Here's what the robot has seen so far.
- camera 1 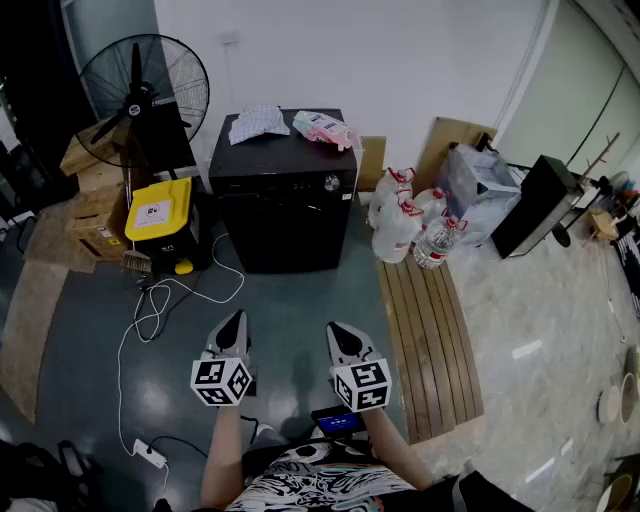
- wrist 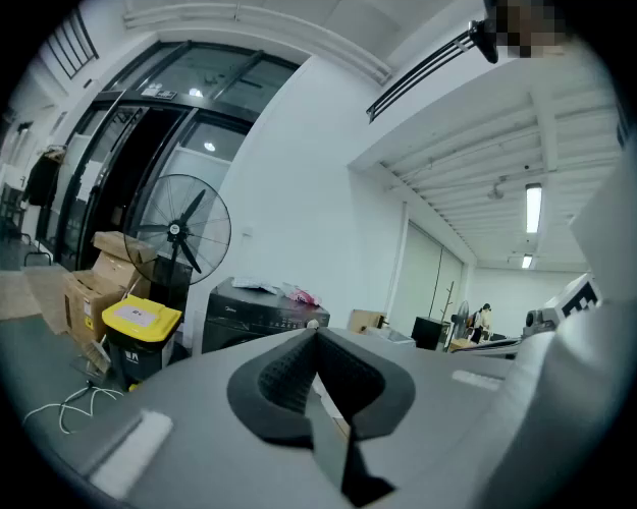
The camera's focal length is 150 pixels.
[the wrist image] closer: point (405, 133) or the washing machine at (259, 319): The washing machine at (259, 319)
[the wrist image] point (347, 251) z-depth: 1.70 m
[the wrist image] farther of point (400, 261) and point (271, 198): Point (400, 261)
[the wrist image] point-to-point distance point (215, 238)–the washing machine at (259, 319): 0.75 m
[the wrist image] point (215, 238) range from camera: 1.01 m
